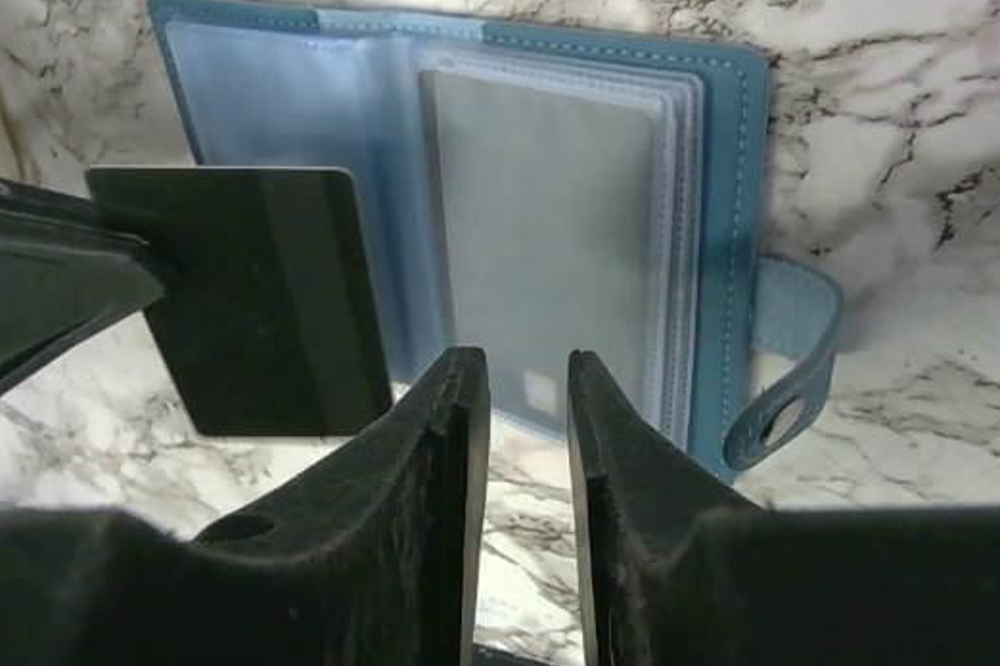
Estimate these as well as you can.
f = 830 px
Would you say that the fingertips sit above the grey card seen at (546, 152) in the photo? No.
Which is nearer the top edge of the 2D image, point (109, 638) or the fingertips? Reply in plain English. The fingertips are nearer the top of the 2D image than point (109, 638).
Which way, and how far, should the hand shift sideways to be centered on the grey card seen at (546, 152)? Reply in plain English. Probably 0.4 centimetres right.
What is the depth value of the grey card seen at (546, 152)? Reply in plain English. I'd say 16.7 centimetres.
